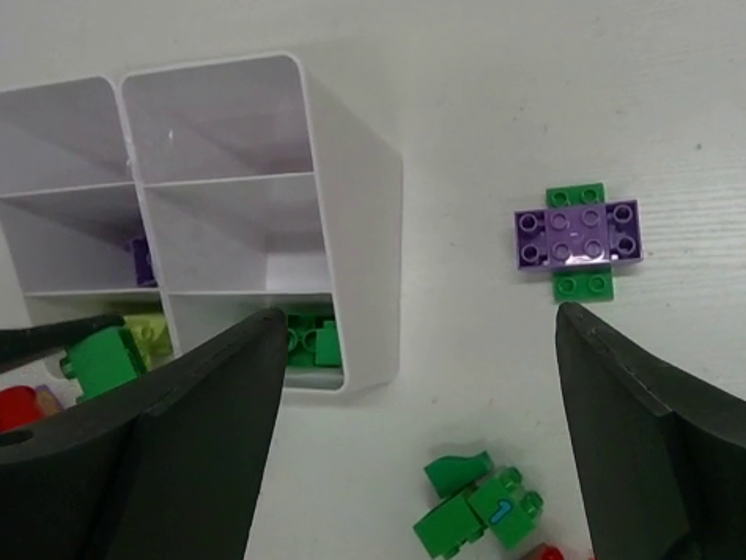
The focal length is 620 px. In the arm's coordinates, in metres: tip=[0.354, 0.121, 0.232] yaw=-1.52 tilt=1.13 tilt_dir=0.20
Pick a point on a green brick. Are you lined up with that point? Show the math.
Green brick: pixel (450, 526)
Where the gripper would land if it went straight down: (543, 356)
Gap right in the picture ≈ -0.046 m
Gap up in the picture ≈ -0.086 m
Picture right, in the arm's axes = (cos(yaw), sin(yaw)) = (cos(-1.52), sin(-1.52)) = (0.051, -0.999)
Picture up, in the arm's axes = (-sin(yaw), cos(yaw)) = (0.999, 0.051)
Move = gap right × picture right + gap up × picture up = -0.046 × (0.051, -0.999) + (-0.086) × (0.999, 0.051) = (-0.088, 0.042) m
New position = tip + move = (0.354, 0.121) + (-0.088, 0.042) = (0.266, 0.163) m
Distance to move = √((-0.088)² + 0.042²) = 0.098 m
Lined up (within 0.02 m)? 0.098 ≥ 0.02, so no
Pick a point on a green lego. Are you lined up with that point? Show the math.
Green lego: pixel (510, 510)
Where the gripper would land if it went straight down: (543, 356)
Gap right in the picture ≈ -0.016 m
Gap up in the picture ≈ -0.076 m
Picture right, in the arm's axes = (cos(yaw), sin(yaw)) = (cos(-1.52), sin(-1.52)) = (0.051, -0.999)
Picture up, in the arm's axes = (-sin(yaw), cos(yaw)) = (0.999, 0.051)
Move = gap right × picture right + gap up × picture up = -0.016 × (0.051, -0.999) + (-0.076) × (0.999, 0.051) = (-0.077, 0.012) m
New position = tip + move = (0.354, 0.121) + (-0.077, 0.012) = (0.277, 0.133) m
Distance to move = √((-0.077)² + 0.012²) = 0.078 m
Lined up (within 0.02 m)? 0.078 ≥ 0.02, so no
